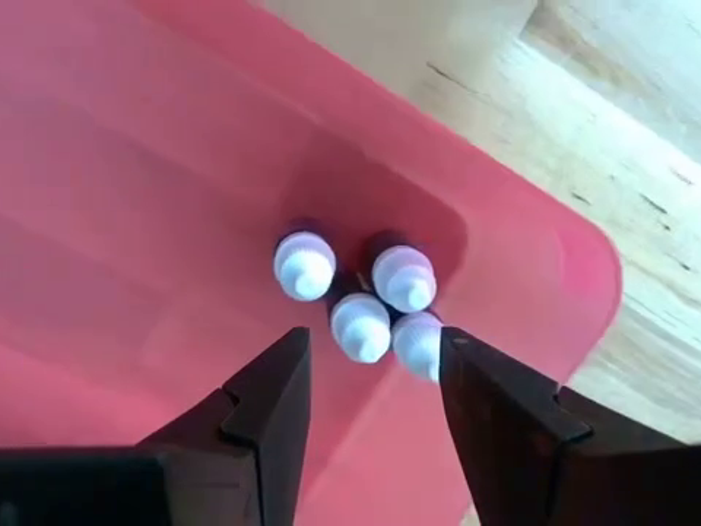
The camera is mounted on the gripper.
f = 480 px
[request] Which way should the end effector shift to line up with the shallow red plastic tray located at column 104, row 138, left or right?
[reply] left
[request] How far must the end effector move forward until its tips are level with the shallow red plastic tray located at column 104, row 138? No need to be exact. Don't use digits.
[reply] sixty-one millimetres
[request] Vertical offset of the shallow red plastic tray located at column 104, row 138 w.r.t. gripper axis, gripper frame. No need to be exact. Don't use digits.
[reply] up forty-one millimetres
